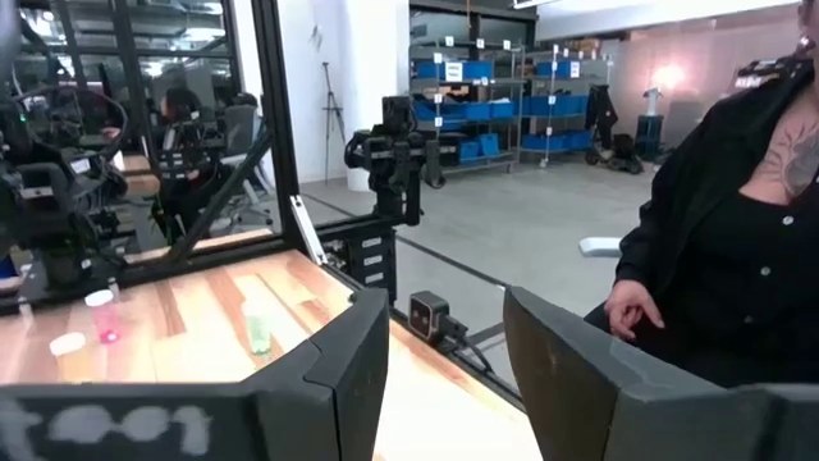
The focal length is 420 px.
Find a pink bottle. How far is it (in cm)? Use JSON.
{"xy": [100, 302], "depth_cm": 51.1}
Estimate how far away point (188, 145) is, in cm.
230.7
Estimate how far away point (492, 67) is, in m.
4.731
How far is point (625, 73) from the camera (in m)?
4.850
